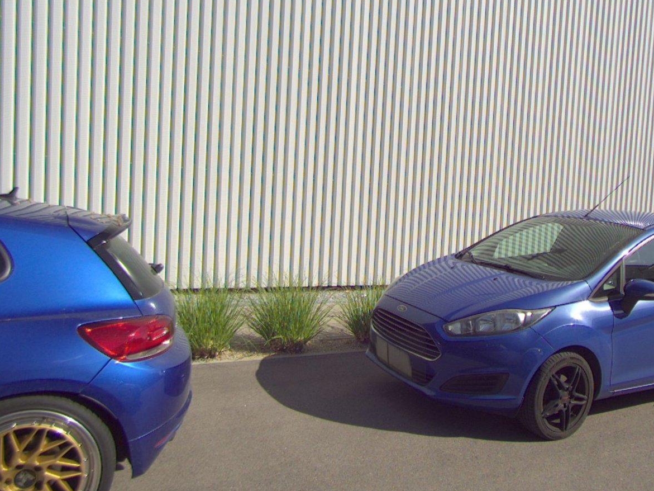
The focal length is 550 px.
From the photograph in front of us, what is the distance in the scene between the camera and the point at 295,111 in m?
7.51

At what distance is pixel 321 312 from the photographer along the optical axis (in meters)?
6.17

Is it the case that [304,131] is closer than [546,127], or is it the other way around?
[304,131]

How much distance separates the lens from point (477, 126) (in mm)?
8791

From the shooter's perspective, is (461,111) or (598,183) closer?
(461,111)

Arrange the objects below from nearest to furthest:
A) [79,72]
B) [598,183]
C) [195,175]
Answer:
1. [79,72]
2. [195,175]
3. [598,183]

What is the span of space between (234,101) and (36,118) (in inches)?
88.0

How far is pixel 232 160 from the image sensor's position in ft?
23.7

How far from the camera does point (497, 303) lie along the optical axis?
3.50 metres

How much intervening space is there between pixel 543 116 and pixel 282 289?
21.0 ft

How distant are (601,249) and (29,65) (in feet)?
19.9

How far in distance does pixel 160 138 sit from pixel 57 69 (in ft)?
4.23

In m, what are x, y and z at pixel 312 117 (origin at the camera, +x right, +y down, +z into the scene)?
(-0.19, -1.71, 7.63)

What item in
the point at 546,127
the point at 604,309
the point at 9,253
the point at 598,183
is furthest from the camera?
the point at 598,183

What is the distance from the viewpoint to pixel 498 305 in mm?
3495

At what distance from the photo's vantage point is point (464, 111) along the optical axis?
8.64 meters

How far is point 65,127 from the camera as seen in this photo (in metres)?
6.40

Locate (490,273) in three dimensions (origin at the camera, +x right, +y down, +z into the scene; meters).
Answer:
(1.16, 0.19, 3.83)

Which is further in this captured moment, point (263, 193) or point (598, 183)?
point (598, 183)

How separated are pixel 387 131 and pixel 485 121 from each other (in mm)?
1851

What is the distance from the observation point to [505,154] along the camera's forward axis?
29.8 feet

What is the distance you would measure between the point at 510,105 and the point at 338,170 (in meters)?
3.39

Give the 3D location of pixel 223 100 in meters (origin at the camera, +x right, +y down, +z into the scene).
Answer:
(-1.31, -1.77, 7.04)
